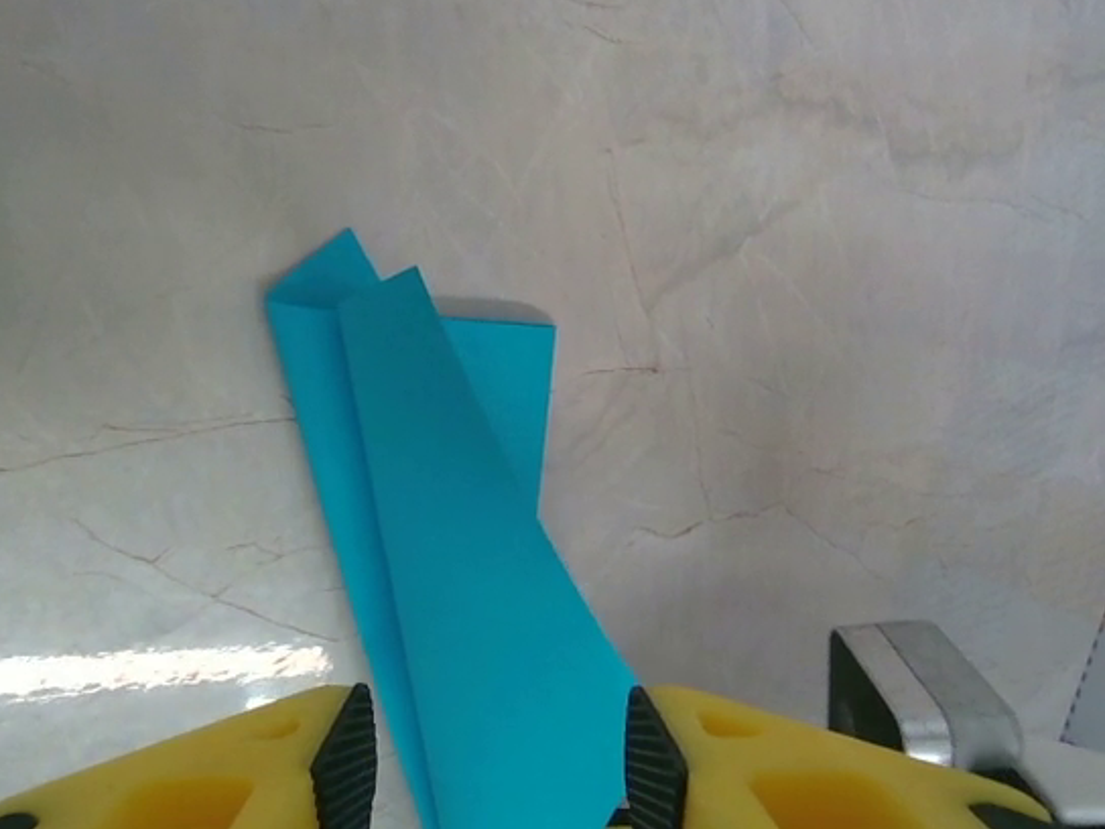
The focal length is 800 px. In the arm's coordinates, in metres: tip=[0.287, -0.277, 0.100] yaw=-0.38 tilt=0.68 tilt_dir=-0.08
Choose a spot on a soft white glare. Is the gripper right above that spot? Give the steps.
Soft white glare: pixel (27, 677)
Where the gripper would land: (241, 522)
Error right in the picture ≈ -0.041 m
Error up in the picture ≈ -0.019 m
Picture right, in the arm's axes = (cos(yaw), sin(yaw)) = (cos(-0.38), sin(-0.38)) = (0.929, -0.371)
Picture up, in the arm's axes = (-sin(yaw), cos(yaw)) = (0.371, 0.929)
Move = error right × picture right + error up × picture up = -0.041 × (0.929, -0.371) + (-0.019) × (0.371, 0.929) = (-0.045, -0.002) m
Goal = tip + move = (0.287, -0.277) + (-0.045, -0.002) = (0.242, -0.279) m
Distance to move = √((-0.045)² + (-0.002)²) = 0.045 m
Lined up (within 0.02 m)? 0.045 ≥ 0.02, so no
